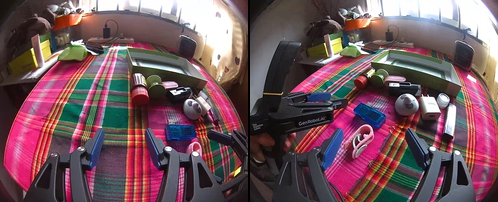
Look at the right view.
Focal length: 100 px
Can you tell whether the blue USB tester at (x=369, y=114) is broader than 1 centimeter? Format: JSON
Answer: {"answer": true}
Compare the depth of the silver lighter at (x=449, y=121) and the green spool at (x=379, y=76); which is closer to the camera? Format: JSON
Answer: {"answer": "silver lighter"}
